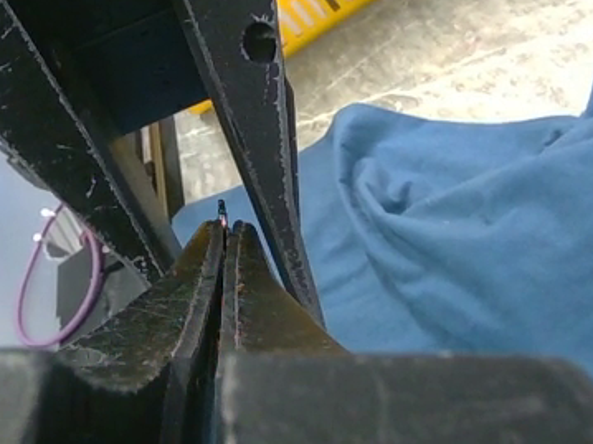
I'd like the distance from the camera to the spot at <235, 17>. Measure in m.
0.127 m
Could you estimate how far the spot at <514, 188> is from the camera in m?
0.331 m
which is nearer, the spot at <354, 71> or the spot at <583, 180>
the spot at <583, 180>
Please determine how far apart the spot at <235, 17> and the spot at <354, 71> are. Measure in m.
0.460 m
